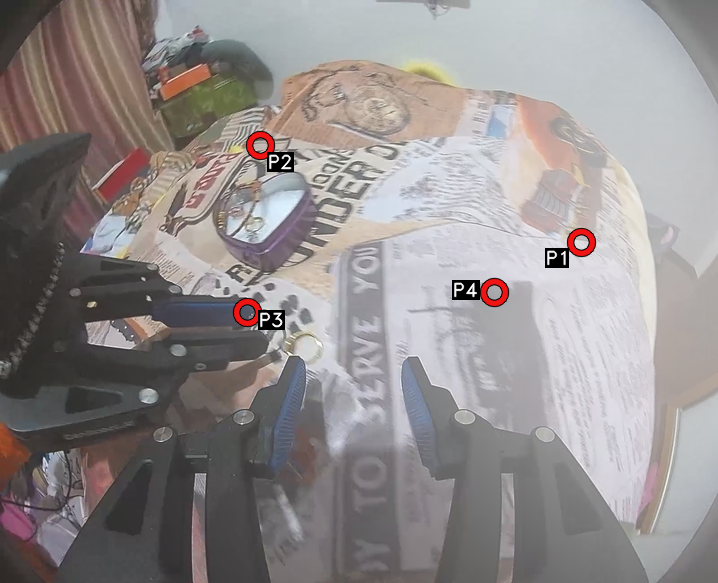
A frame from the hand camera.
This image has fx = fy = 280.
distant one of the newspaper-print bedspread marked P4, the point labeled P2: The point labeled P2.
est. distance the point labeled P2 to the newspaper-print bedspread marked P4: 49.7 centimeters.
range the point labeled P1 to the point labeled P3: 31.4 centimeters.
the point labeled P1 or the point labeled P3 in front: The point labeled P3.
